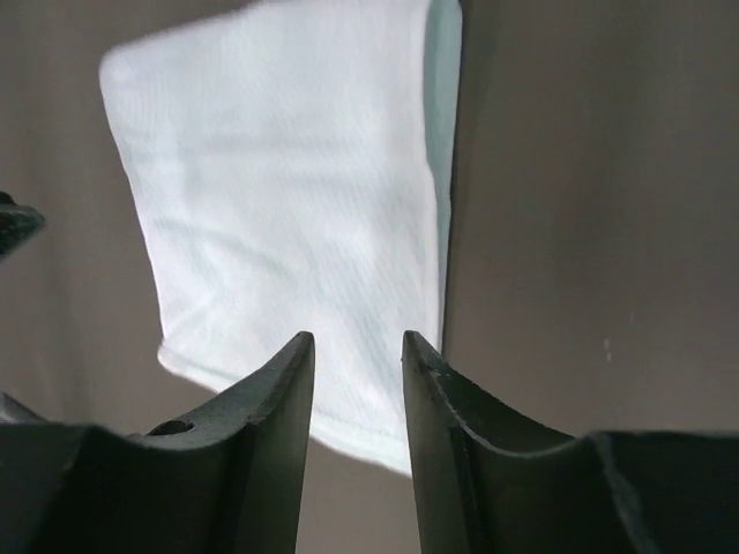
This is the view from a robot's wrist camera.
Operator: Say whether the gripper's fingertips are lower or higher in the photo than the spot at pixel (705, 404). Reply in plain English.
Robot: The gripper's fingertips are higher in the photo.
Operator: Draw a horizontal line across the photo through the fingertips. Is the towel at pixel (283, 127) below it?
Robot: No.
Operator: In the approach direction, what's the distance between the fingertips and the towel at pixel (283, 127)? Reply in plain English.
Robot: The along-axis distance from the fingertips to the towel at pixel (283, 127) works out to 14.4 centimetres.
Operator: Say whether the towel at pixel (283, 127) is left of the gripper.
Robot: yes
